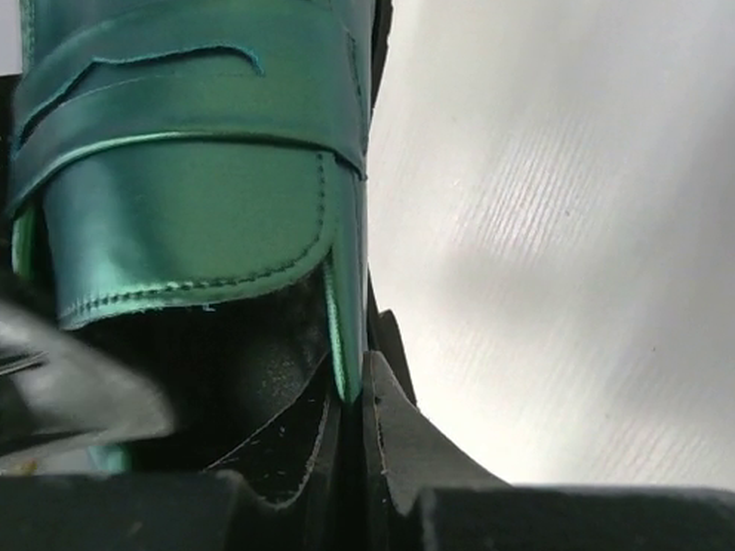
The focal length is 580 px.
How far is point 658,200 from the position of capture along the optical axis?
0.283 m

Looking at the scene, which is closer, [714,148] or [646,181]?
[714,148]

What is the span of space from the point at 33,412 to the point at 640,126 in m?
0.287

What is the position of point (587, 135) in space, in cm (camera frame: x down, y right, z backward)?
(-7.4, 11.7, -30.9)

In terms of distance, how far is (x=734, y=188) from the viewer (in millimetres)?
260

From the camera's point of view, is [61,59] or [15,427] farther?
[15,427]

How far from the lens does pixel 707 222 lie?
0.267 metres

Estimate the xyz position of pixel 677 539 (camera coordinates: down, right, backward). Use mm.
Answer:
(15, 17, -32)

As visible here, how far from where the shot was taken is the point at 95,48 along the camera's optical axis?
117 millimetres

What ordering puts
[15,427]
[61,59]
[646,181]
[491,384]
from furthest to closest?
[491,384] → [646,181] → [15,427] → [61,59]

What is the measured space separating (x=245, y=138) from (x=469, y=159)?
27.4cm

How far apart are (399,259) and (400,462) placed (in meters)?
0.325

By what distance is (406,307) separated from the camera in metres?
0.395

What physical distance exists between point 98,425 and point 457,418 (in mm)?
257

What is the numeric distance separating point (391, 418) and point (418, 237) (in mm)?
298

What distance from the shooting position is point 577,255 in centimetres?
31.2

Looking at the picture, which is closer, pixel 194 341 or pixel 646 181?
pixel 194 341

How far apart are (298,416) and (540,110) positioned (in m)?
0.282

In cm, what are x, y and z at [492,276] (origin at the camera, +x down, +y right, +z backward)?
(0.1, 7.5, -34.8)

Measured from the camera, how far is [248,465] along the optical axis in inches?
3.06

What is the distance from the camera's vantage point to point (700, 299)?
26.8cm

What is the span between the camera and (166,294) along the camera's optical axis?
102mm

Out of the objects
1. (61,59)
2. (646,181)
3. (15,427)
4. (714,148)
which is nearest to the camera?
(61,59)
